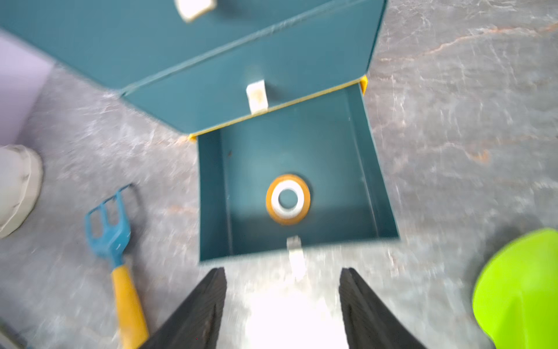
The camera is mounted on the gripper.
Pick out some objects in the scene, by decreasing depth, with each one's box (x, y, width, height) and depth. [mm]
- blue toy garden fork: [85, 184, 64, 165]; 267 mm
- orange and white ring: [266, 174, 44, 51]; 238 mm
- teal drawer cabinet: [0, 0, 398, 260]; 164 mm

